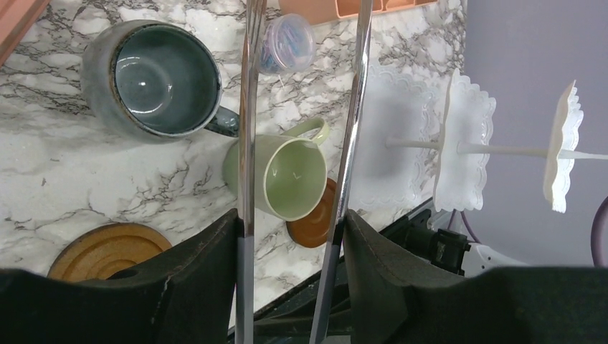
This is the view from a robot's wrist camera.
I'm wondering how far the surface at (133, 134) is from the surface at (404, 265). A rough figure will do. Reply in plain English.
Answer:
A straight line from the surface at (404, 265) to the surface at (133, 134) would be 22 cm long.
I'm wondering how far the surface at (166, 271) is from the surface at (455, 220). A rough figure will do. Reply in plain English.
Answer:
A straight line from the surface at (455, 220) to the surface at (166, 271) would be 91 cm long.
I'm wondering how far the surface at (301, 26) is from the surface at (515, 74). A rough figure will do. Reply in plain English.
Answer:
A straight line from the surface at (515, 74) to the surface at (301, 26) would be 62 cm long.
